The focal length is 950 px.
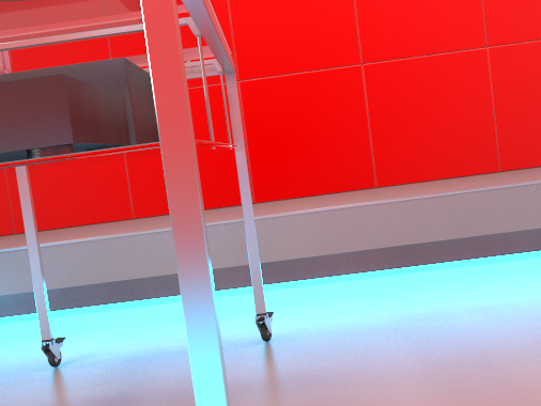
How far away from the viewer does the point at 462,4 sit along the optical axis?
3.83 meters

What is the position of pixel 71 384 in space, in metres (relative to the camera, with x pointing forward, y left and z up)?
(2.09, 0.45, -0.41)

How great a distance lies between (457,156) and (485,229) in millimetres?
834

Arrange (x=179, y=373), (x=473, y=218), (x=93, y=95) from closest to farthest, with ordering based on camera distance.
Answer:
(x=93, y=95)
(x=179, y=373)
(x=473, y=218)

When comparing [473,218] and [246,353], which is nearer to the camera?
[246,353]

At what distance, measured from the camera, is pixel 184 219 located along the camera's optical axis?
722 mm

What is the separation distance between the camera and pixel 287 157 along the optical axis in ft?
12.7

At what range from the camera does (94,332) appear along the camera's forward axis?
107 inches

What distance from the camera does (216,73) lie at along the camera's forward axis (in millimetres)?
2232

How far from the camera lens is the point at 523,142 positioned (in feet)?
12.7

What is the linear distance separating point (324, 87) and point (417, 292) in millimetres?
1336

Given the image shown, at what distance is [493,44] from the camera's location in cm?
384

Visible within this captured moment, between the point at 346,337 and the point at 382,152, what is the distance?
1.73 metres

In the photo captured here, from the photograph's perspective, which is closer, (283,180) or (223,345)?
(223,345)

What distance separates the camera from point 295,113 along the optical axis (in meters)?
3.85

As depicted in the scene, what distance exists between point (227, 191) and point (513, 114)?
46.7 inches

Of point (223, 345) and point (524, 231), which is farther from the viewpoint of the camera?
point (524, 231)

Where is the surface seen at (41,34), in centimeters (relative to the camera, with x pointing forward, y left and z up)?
(148, 36, 26)

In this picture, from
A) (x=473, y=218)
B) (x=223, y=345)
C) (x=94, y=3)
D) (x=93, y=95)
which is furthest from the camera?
(x=473, y=218)

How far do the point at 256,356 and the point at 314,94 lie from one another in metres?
1.89

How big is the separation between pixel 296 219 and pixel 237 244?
0.68 ft

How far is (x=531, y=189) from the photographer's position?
3069 millimetres

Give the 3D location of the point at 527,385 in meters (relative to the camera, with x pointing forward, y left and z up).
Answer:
(1.65, -0.44, -0.32)
